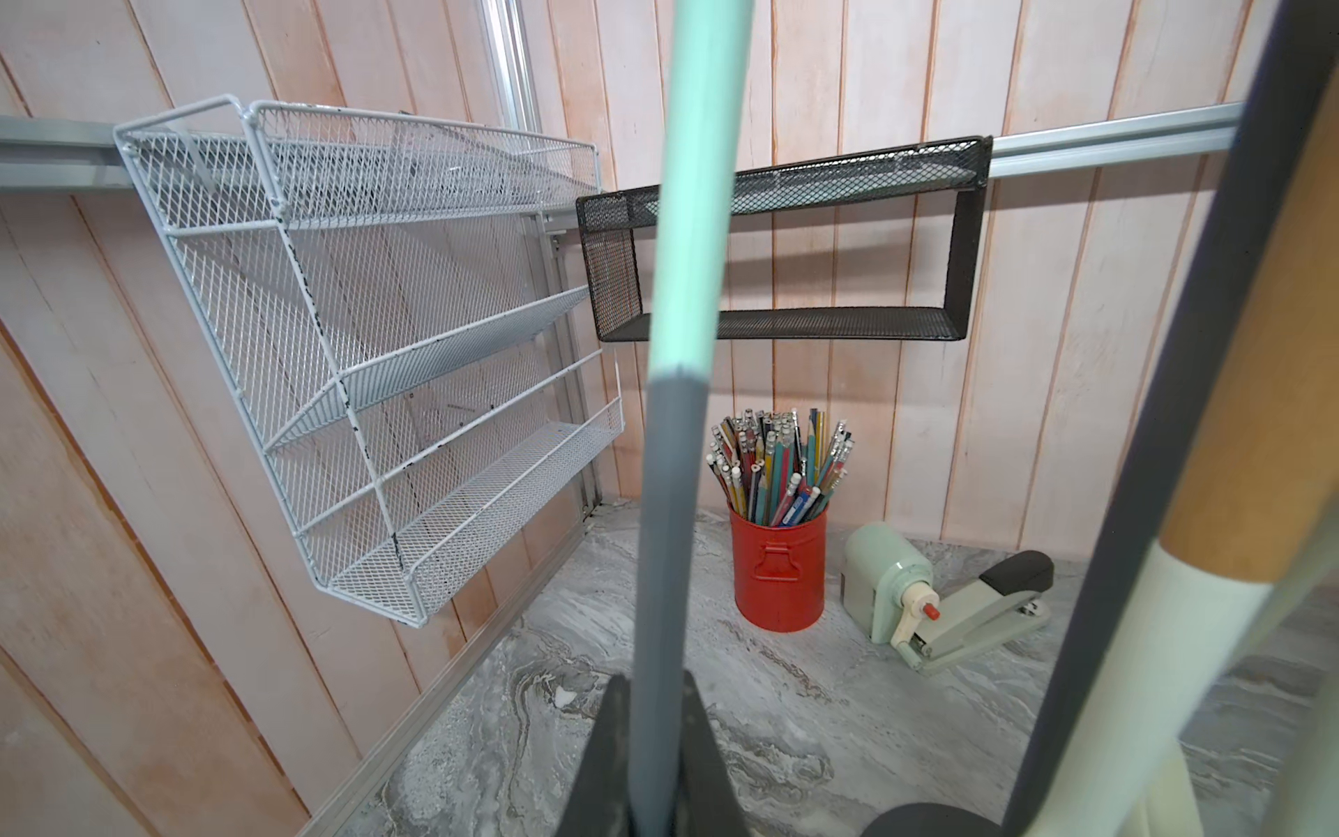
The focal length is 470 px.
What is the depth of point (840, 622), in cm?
44.6
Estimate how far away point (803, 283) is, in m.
0.517
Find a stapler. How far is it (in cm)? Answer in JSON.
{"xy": [936, 632], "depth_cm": 38.6}
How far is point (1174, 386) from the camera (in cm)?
10.0
